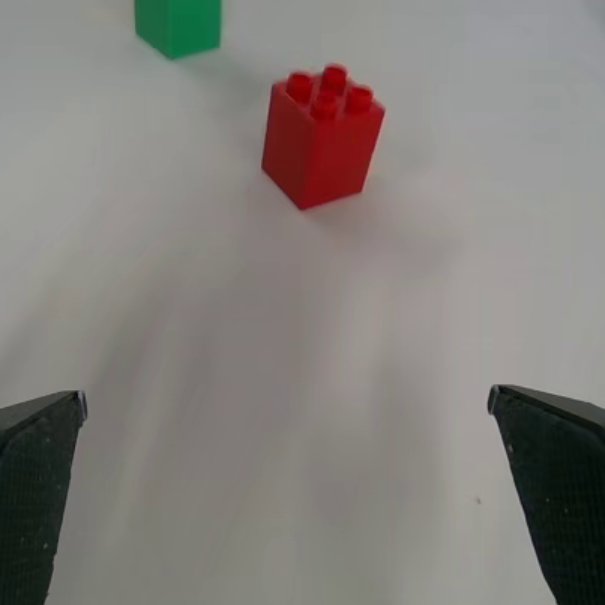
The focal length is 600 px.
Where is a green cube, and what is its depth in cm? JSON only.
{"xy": [179, 23], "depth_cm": 28.0}
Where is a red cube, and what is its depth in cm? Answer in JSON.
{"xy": [322, 134], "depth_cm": 20.8}
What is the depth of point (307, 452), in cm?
16.5
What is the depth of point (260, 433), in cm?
16.8
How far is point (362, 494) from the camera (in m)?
0.158
